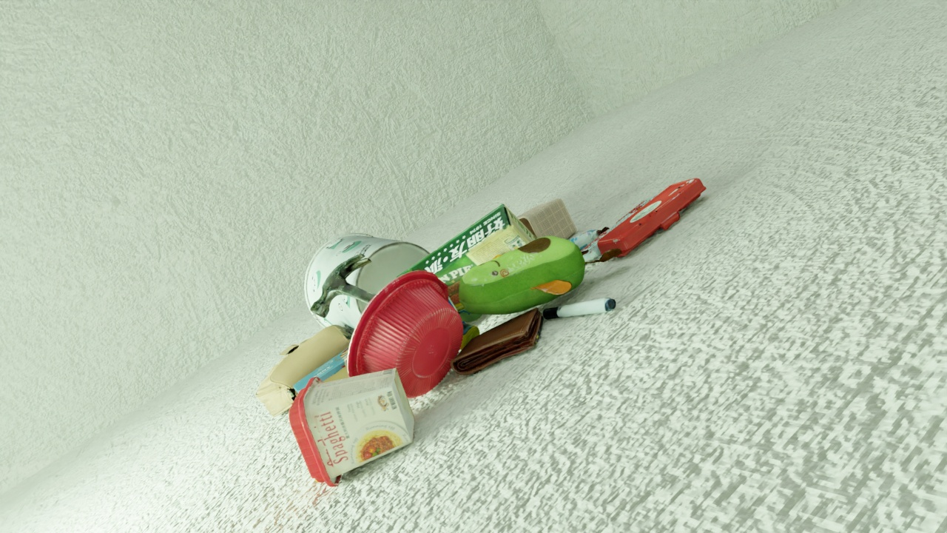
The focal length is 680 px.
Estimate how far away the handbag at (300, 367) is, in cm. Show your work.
Opposite edges: (341, 327), (264, 407)
True size ≈ 21.0 cm
Size in the image = √((341 − 264)² + (407 − 327)²) = 111 px
Distance from the camera = focal length × true size / size in the image = 680 × 21.0 / 111 = 128.6 cm
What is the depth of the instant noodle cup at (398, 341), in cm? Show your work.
Opposite edges: (444, 283), (405, 393)
True size ≈ 15.7 cm
Size in the image = √((444 − 405)² + (393 − 283)²) = 117 px
Distance from the camera = focal length × true size / size in the image = 680 × 15.7 / 117 = 91.2 cm
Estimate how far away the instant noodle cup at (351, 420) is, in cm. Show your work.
Opposite edges: (297, 442), (407, 398)
True size ≈ 14.4 cm
Size in the image = √((407 − 297)² + (442 − 398)²) = 118 px
Distance from the camera = focal length × true size / size in the image = 680 × 14.4 / 118 = 83.0 cm
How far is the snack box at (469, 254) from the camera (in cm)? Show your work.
Opposite edges: (521, 221), (452, 303)
True size ≈ 18.1 cm
Size in the image = √((521 − 452)² + (303 − 221)²) = 107 px
Distance from the camera = focal length × true size / size in the image = 680 × 18.1 / 107 = 115.0 cm
